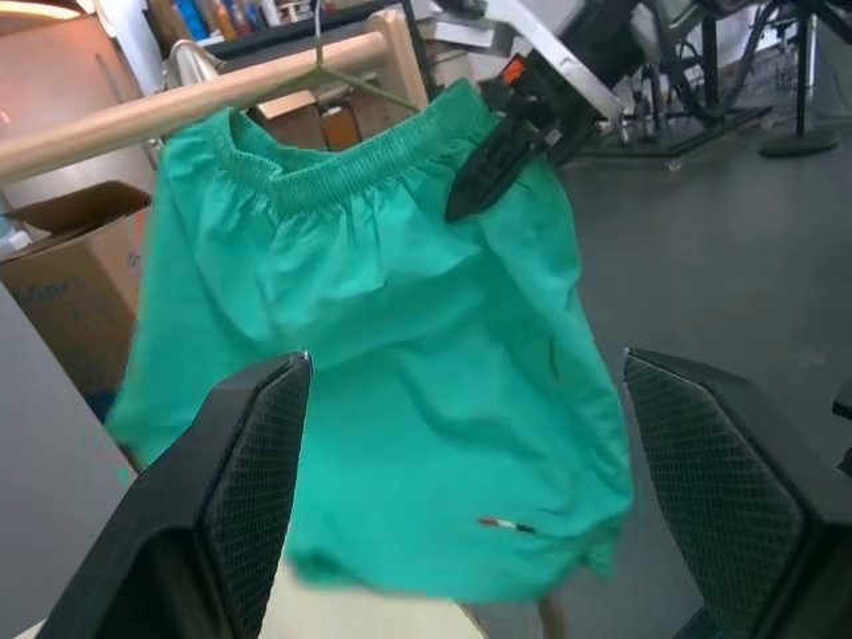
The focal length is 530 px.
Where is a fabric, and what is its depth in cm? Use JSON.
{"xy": [466, 412], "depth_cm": 36.8}
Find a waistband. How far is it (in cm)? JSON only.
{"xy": [302, 180], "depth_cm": 33.2}
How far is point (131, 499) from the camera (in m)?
0.064
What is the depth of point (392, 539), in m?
0.345
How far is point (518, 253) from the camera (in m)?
0.330
